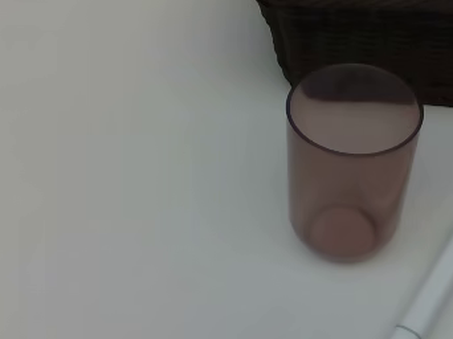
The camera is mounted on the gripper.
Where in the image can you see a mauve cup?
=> [354, 163]
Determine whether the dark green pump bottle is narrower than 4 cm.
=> No dark green pump bottle in view, so I can't say.
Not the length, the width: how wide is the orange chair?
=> I don't see an orange chair.
